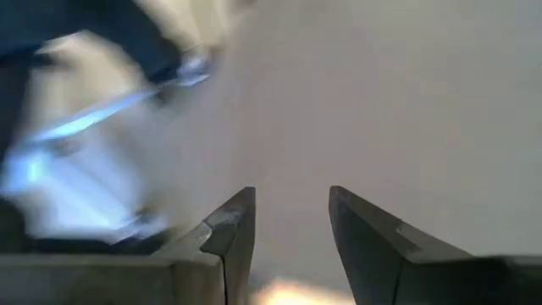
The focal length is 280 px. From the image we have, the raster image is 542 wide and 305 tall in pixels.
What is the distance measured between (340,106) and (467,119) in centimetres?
7.4

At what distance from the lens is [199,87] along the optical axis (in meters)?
0.181

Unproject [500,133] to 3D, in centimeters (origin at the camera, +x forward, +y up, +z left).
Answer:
(15.9, 1.2, -13.4)

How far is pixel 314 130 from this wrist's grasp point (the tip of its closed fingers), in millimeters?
70

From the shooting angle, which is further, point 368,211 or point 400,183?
point 400,183

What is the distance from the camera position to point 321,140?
167 mm

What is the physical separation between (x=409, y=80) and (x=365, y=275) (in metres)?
0.132

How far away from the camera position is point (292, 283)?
159 mm

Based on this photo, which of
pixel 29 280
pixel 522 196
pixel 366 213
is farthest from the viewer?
pixel 522 196

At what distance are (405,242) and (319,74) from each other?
129 mm

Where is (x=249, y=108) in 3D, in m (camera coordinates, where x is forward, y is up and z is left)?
(0.174, 0.028, 0.012)

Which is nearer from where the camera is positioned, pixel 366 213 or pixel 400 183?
pixel 366 213

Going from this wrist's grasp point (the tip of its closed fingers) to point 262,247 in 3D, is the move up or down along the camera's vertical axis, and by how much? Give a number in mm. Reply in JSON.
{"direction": "down", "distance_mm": 37}

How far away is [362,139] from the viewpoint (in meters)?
0.165

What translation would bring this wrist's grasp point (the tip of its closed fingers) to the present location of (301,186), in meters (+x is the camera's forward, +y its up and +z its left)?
(0.056, -0.001, -0.009)

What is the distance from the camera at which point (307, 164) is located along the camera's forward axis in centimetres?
16.6

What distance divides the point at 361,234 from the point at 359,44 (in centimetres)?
13.3

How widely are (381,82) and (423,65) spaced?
0.090ft

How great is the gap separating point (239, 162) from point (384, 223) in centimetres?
11.2

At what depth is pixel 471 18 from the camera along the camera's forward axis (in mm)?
167

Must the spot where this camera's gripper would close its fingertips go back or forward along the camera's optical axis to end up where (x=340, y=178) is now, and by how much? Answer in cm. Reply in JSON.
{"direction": "forward", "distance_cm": 5.5}

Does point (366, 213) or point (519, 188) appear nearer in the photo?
point (366, 213)

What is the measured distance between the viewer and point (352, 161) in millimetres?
164

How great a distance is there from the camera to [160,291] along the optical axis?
0.118 ft

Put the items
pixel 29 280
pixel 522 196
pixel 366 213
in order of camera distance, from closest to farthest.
1. pixel 29 280
2. pixel 366 213
3. pixel 522 196

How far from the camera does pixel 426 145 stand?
0.530 feet

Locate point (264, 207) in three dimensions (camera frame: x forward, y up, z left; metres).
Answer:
(0.166, -0.033, 0.002)
